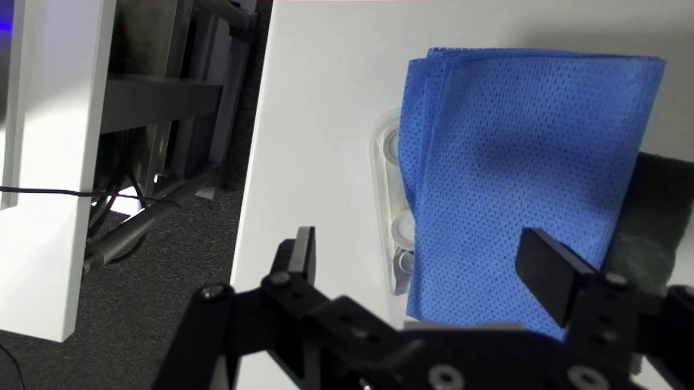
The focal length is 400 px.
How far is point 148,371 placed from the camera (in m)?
1.331

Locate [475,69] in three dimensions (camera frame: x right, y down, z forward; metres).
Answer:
(0.067, -0.067, 0.209)

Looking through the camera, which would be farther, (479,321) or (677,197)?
(479,321)

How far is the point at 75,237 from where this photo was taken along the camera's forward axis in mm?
474

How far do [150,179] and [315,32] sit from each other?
744 mm

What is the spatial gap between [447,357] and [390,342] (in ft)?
0.039

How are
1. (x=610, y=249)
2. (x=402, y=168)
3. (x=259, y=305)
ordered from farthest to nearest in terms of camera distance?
1. (x=402, y=168)
2. (x=610, y=249)
3. (x=259, y=305)

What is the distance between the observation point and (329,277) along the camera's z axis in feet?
1.054

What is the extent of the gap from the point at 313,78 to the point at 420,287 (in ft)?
0.559

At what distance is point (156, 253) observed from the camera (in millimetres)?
1219

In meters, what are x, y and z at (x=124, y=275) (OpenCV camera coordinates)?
(-0.694, 0.249, 1.235)

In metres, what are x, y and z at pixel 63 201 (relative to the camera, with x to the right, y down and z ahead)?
(-0.328, 0.006, 0.459)

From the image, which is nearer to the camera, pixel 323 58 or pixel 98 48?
pixel 323 58

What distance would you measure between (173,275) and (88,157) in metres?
0.875

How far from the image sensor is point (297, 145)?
0.294m

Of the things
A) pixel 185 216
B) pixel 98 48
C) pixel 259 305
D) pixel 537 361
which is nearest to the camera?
pixel 537 361

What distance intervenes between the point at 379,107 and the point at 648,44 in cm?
19.7

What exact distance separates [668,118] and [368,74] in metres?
0.229

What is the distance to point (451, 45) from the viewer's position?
0.918 ft

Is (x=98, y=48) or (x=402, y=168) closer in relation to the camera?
(x=402, y=168)

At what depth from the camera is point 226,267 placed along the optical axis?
1.238 m

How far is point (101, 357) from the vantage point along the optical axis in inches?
51.62

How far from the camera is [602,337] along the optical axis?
0.295ft
